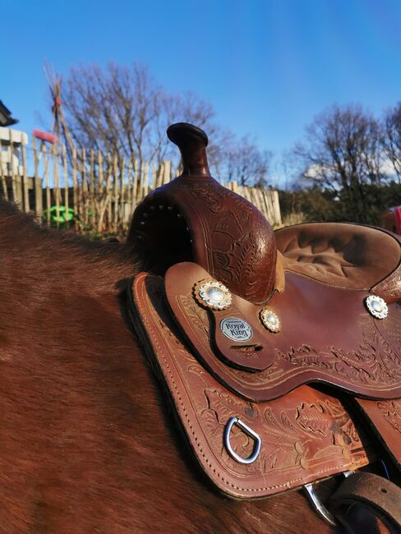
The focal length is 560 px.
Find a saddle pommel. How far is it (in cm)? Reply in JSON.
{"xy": [205, 224], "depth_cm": 66.8}
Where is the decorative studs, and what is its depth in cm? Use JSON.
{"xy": [213, 294], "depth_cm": 64.4}
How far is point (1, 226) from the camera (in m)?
0.63
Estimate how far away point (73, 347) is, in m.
0.58
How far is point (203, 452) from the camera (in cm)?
54.2
